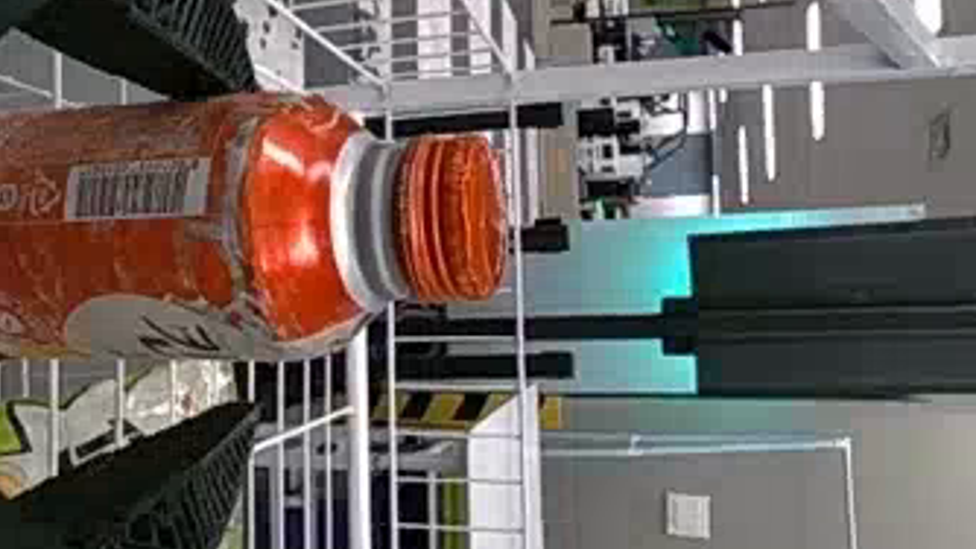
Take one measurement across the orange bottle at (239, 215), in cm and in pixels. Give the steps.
Actual size ≈ 5.9 cm
Edges: (237, 94), (242, 357)
Apparent size = √((242 − 237)² + (357 − 94)²) = 263 px
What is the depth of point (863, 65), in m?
0.313
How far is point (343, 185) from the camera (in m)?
0.133
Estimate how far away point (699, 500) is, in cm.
185.4
